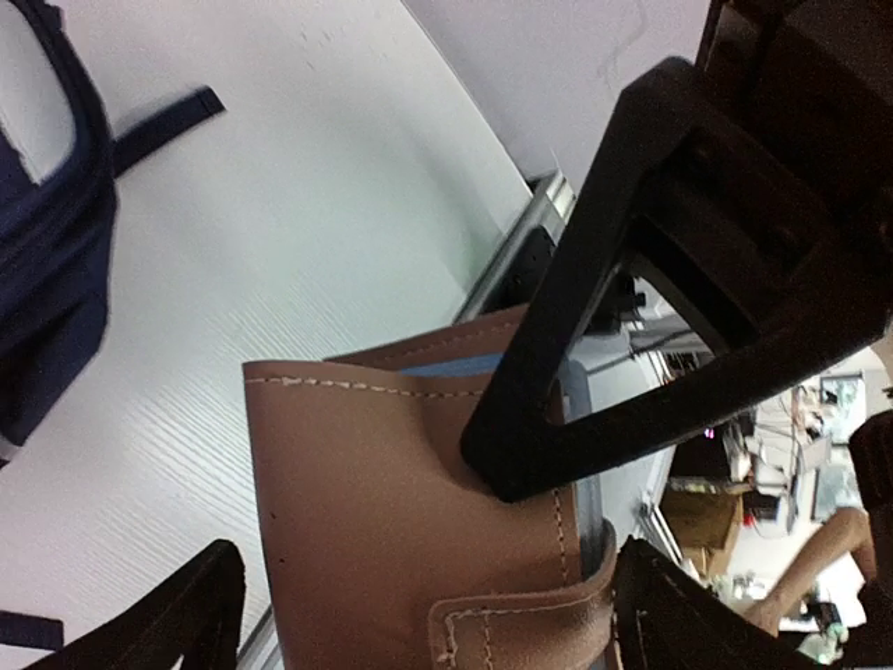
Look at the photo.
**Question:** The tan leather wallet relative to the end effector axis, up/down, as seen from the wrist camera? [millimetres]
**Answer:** Up: 20 millimeters.

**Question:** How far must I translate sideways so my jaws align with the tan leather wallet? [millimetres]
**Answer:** Left: 6 millimeters.

